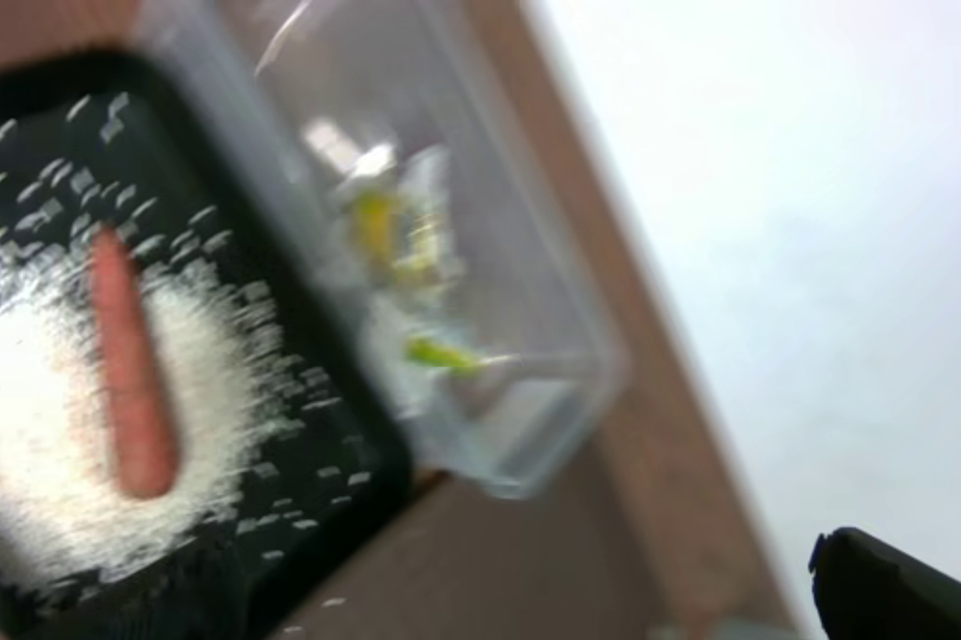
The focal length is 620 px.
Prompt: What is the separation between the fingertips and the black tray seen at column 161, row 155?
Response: roughly 32.5 cm

